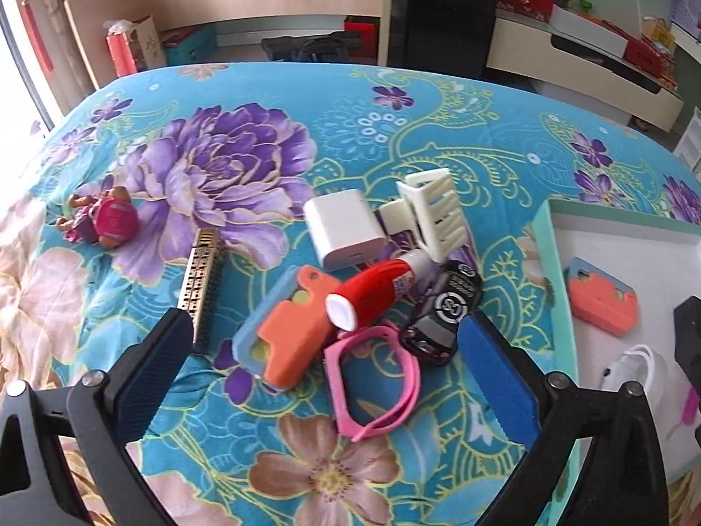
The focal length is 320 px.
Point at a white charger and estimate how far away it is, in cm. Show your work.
Pixel: (344, 231)
Edge pixels: (333, 192), (357, 264)
Apparent size = √((357 − 333)² + (264 − 192)²) = 76 px
True size ≈ 4.9 cm
Distance from the camera = focal length × true size ÷ apparent size = 320 × 4.9 ÷ 76 = 20.6 cm
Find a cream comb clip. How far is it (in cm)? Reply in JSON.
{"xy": [432, 210], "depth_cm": 17.8}
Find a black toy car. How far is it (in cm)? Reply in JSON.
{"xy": [447, 308], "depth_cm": 14.9}
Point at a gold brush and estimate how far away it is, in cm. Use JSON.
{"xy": [204, 282], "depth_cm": 17.7}
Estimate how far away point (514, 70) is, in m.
1.055
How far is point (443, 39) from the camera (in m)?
1.028
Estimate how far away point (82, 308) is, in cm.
17.9
